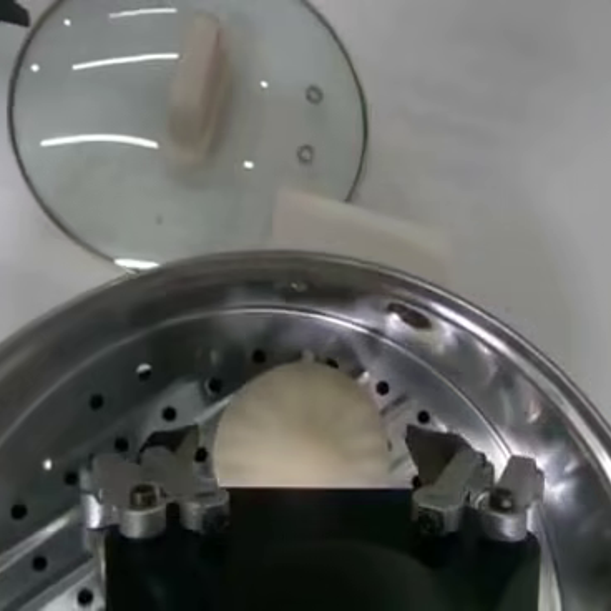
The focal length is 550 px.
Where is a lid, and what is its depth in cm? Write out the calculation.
Pixel: (151, 208)
Opposite edges: (12, 133), (364, 133)
Size in pixels = 364 - 12 = 352 px
Physical size ≈ 27.6 cm
Depth = focal length × physical size / size in pixels = 550 × 27.6 / 352 = 43.1 cm
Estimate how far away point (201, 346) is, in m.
0.267
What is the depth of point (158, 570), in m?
0.128
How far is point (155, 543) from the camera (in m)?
0.136
